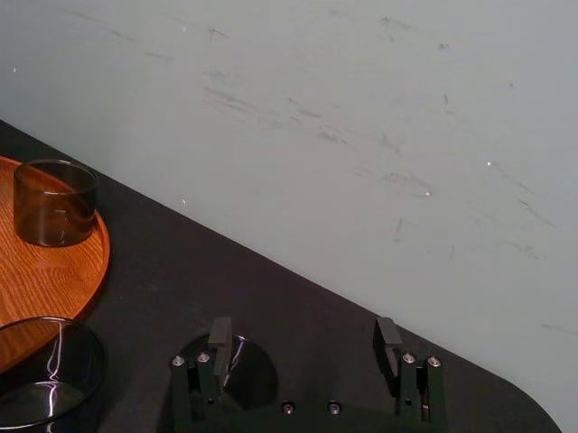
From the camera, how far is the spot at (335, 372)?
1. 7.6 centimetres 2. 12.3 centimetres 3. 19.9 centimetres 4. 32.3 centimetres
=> 4.
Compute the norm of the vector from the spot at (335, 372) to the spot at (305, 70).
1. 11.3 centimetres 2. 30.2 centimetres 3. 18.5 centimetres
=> 2.
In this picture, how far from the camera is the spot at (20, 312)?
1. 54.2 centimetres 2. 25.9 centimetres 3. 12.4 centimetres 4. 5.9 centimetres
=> 2.
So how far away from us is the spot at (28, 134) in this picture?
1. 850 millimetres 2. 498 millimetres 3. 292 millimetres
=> 2.
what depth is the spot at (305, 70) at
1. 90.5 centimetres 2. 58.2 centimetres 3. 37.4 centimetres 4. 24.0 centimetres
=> 3.
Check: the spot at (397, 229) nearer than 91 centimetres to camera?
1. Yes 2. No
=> 1.
